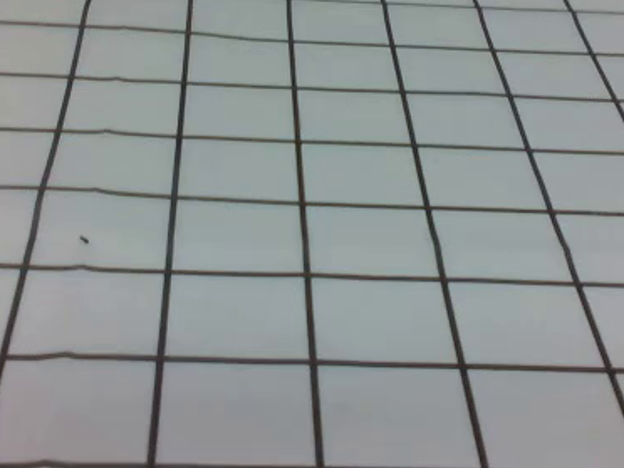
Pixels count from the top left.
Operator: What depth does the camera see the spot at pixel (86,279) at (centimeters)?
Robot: roughly 39.5 centimeters
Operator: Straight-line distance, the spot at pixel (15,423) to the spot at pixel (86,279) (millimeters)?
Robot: roughly 71 millimeters
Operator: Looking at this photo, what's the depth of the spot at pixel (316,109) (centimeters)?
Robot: roughly 49.4 centimeters
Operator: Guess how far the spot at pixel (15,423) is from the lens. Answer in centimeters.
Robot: roughly 34.2 centimeters
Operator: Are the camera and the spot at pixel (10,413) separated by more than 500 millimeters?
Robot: nope
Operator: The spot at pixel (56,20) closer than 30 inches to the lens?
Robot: yep
